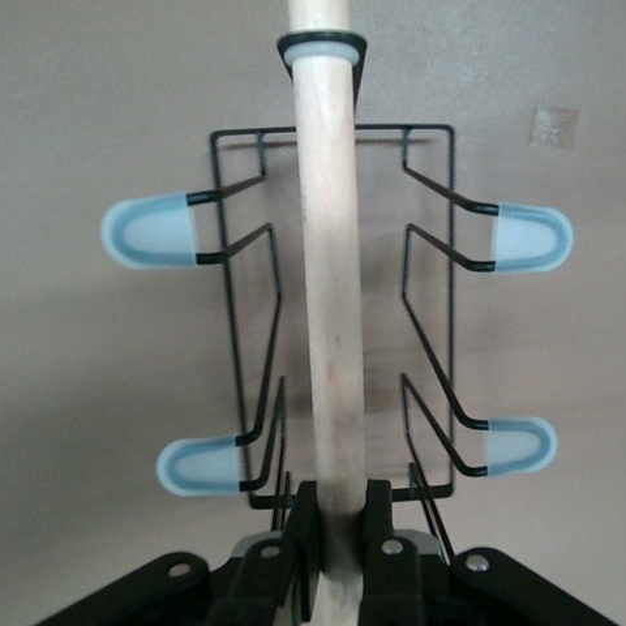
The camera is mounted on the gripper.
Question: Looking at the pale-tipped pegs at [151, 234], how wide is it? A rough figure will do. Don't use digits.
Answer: twenty-three millimetres

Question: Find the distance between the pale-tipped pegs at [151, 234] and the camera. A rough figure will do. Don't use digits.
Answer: one hundred thirty-five millimetres

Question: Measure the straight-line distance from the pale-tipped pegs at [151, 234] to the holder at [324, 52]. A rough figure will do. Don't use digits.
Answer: sixty-five millimetres

